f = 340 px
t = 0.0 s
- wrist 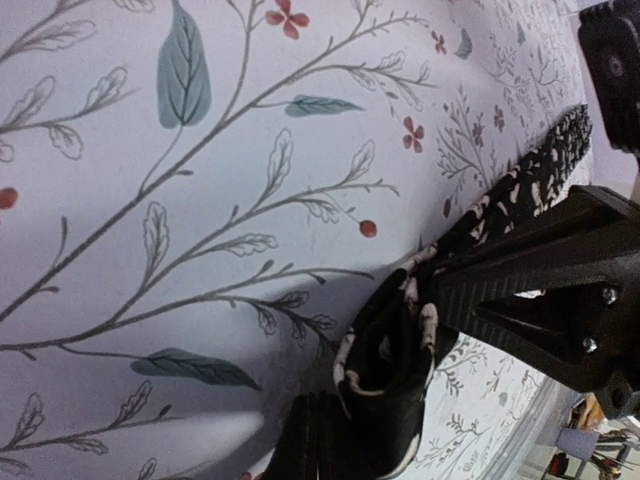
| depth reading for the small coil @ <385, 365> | 10 centimeters. |
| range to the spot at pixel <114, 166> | 6 centimeters. |
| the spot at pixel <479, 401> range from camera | 18 centimeters. |
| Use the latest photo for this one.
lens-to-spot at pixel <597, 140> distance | 52 centimeters. |
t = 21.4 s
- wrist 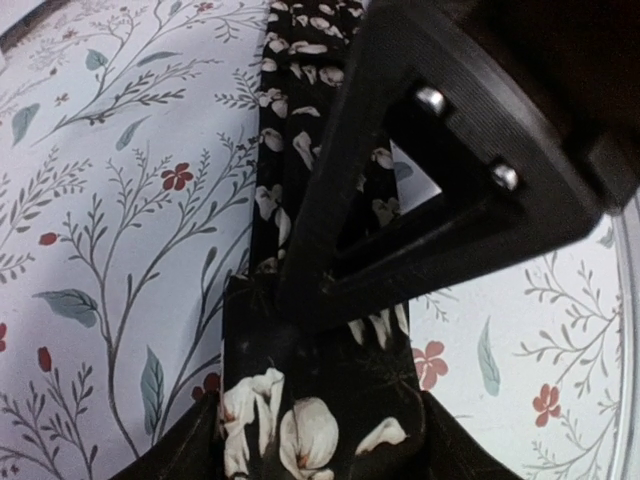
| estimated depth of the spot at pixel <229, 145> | 14 centimeters. |
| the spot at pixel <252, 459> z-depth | 7 centimeters. |
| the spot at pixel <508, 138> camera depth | 5 centimeters. |
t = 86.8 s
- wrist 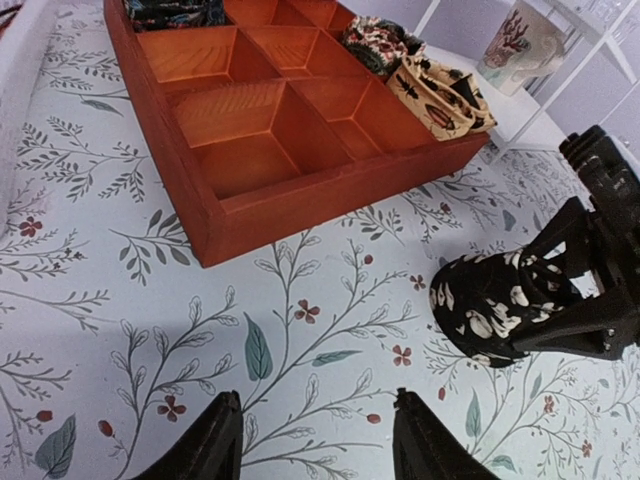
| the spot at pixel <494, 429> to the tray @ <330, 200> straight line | 18 centimeters. |
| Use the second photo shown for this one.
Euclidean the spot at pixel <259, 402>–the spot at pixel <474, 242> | 6 centimeters. |
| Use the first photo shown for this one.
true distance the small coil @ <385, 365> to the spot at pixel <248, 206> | 6 centimeters. |
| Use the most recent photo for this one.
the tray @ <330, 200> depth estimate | 19 centimeters. |
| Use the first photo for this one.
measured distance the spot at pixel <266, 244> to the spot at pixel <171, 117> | 4 centimeters. |
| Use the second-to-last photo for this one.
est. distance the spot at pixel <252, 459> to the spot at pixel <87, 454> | 7 centimeters. |
